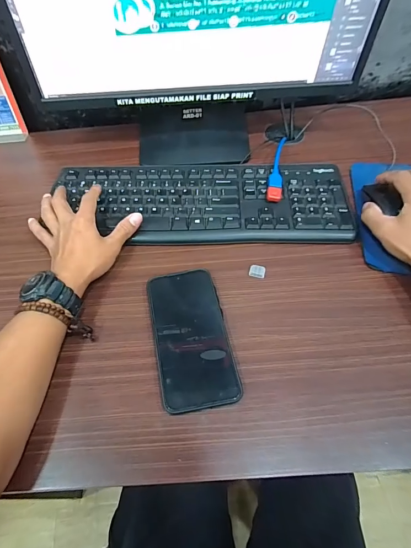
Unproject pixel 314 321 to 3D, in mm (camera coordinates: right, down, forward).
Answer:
(122, 56, 378)

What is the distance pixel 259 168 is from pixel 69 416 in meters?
0.42

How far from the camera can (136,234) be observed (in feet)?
1.40

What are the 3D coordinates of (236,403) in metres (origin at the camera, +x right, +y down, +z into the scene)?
(0.030, 0.132, 0.322)

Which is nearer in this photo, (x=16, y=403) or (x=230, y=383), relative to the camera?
(x=16, y=403)

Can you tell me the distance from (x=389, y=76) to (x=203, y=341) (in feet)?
2.13

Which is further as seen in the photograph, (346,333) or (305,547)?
(305,547)

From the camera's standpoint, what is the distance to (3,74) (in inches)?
20.82

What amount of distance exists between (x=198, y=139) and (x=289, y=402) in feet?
1.47

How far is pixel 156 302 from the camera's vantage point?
362 millimetres

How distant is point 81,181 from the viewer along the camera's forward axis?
0.48 metres

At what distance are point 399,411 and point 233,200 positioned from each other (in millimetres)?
312

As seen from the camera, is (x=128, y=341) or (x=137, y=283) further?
(x=137, y=283)

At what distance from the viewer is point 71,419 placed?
0.30 m

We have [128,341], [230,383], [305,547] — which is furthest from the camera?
[305,547]

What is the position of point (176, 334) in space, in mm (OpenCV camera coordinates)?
(-33, 67, 344)

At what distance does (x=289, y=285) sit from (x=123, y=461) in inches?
10.49

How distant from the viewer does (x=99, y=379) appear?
0.33 meters

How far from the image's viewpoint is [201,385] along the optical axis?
32.1 centimetres

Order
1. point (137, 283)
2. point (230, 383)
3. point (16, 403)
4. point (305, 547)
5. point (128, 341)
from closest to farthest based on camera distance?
1. point (16, 403)
2. point (230, 383)
3. point (128, 341)
4. point (137, 283)
5. point (305, 547)

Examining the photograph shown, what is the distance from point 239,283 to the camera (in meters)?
0.40

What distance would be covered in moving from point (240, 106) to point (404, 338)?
0.52 meters

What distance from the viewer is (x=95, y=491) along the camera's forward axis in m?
0.87
